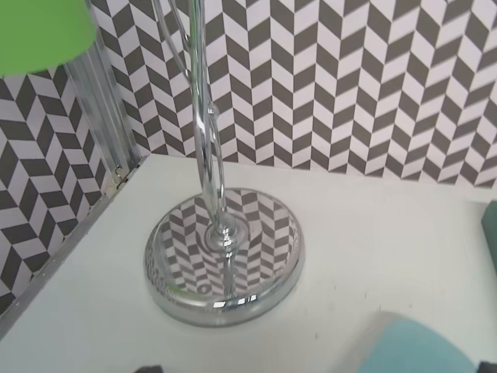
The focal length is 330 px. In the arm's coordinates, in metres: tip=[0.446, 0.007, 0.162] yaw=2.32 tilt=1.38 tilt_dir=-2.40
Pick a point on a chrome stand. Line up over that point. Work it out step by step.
Chrome stand: at (225, 251)
Where the gripper would land: below the image
Offset right in the image ≈ -0.054 m
Offset up in the image ≈ 0.153 m
Image right, in the arm's axes = (cos(yaw), sin(yaw)) = (cos(2.32), sin(2.32)) = (-0.681, 0.732)
Image up, in the arm's axes = (-sin(yaw), cos(yaw)) = (-0.732, -0.681)
Move = offset right × image right + offset up × image up = -0.054 × (-0.681, 0.732) + 0.153 × (-0.732, -0.681) = (-0.075, -0.144) m
Target = tip + move = (0.446, 0.007) + (-0.075, -0.144) = (0.371, -0.137) m
Length of the move = √((-0.075)² + (-0.144)²) = 0.162 m
Already lined up (within 0.02 m)? 0.162 ≥ 0.02, so no
